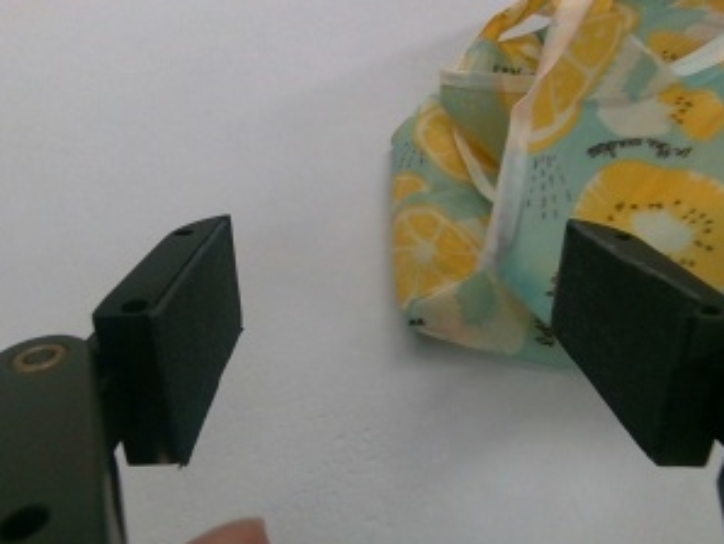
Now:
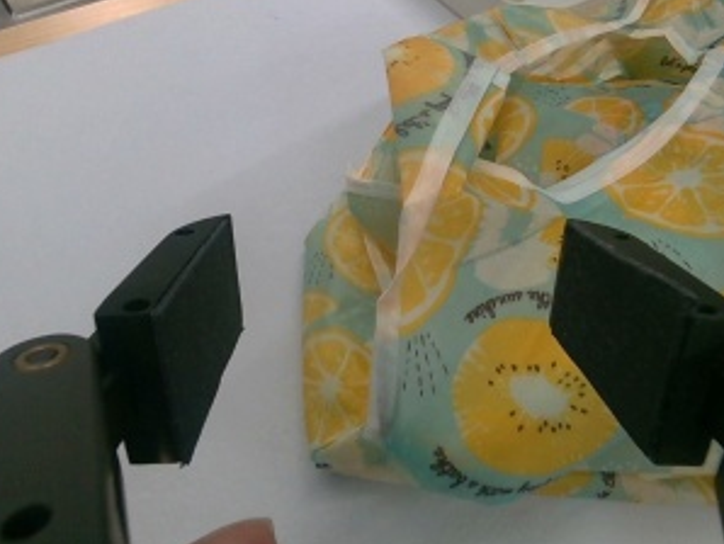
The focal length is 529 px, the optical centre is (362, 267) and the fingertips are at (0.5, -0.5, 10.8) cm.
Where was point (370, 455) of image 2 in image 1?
[467, 312]
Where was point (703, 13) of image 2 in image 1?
out of view
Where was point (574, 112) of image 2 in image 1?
[681, 8]
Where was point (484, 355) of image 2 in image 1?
[605, 190]
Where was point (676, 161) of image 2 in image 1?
out of view
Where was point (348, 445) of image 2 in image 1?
[446, 299]
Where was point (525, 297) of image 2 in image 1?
[645, 144]
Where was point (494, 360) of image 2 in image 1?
[614, 197]
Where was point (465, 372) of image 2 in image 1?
[586, 202]
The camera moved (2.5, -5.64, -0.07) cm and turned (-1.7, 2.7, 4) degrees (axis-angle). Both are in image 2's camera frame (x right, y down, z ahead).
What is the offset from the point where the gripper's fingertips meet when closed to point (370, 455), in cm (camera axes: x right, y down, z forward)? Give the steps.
Same point in image 1: (467, 312)
Lens distortion: small
With the camera's turn undone = (467, 312) rotated by (1.7, -2.7, -4) degrees = (443, 289)
Parallax in y = 289 - 455 = -166 px
Pixels from centre = 289 - 267 = 22 px
Depth = (focal length * move down - pixels from centre * move ahead) / parallax = (529 * (-5.64) - 22 * (-0.07)) / (-166) = (-2983.56 - (-1.54)) / (-166) = -2982.02 / (-166) = 18.0 cm
Right of the camera = (x - centre x) * depth / focal length = (370 - 362) * 18.0 / 529 = 0.3 cm
Down from the camera = (y - centre y) * depth / focal length = (455 - 267) * 18.0 / 529 = 6.4 cm
From the fingertips = (right, down, depth) - fingertips = (0.3, 6.4, 18.0) - (0.5, -0.5, 10.8) = (-0.2, 6.9, 7.2) cm
Would closing now pinch that exact spot? no
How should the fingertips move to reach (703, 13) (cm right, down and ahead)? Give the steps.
Same point in image 1: out of view, so can't triangulate
Depth: about 27.0 cm
Right of the camera: about 17.6 cm
Down from the camera: about -13.1 cm
From the fingertips = (right, down, depth) - fingertips = (17.6, -13.1, 27.0) - (0.5, -0.5, 10.8) = (17.1, -12.6, 16.2) cm
Would closing now pinch that exact spot? no
